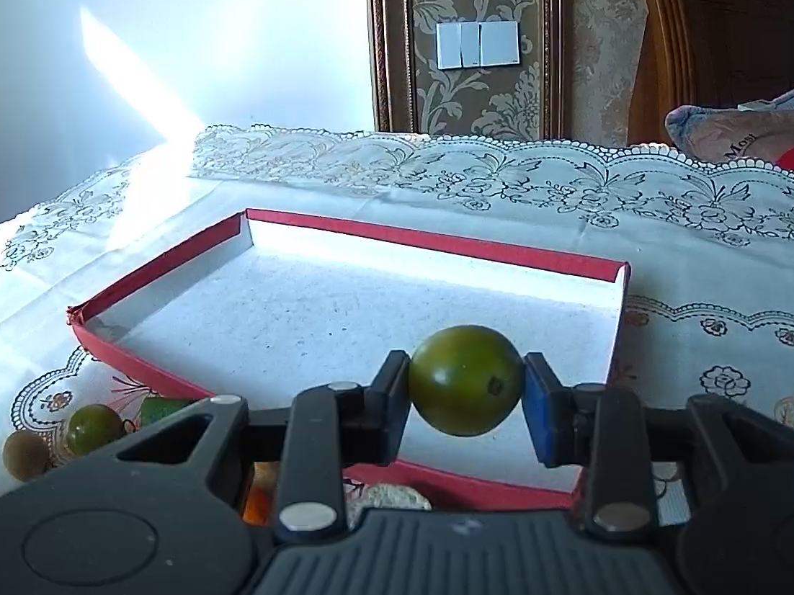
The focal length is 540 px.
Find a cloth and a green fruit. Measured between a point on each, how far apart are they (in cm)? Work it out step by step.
Cloth: pixel (723, 248), depth ~ 41.3 cm
Green fruit: pixel (467, 375), depth ~ 12.2 cm
Offset in the image plane ~ 21.7 cm
Depth offset = 41.3 - 12.2 = 29.1 cm
Total distance = sqrt(offset in the image plane**2 + depth offset**2) = sqrt(21.7**2 + 29.1**2) = 36.3 cm
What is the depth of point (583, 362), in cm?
29.6
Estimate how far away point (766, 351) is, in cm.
29.1
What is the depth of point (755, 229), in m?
0.447
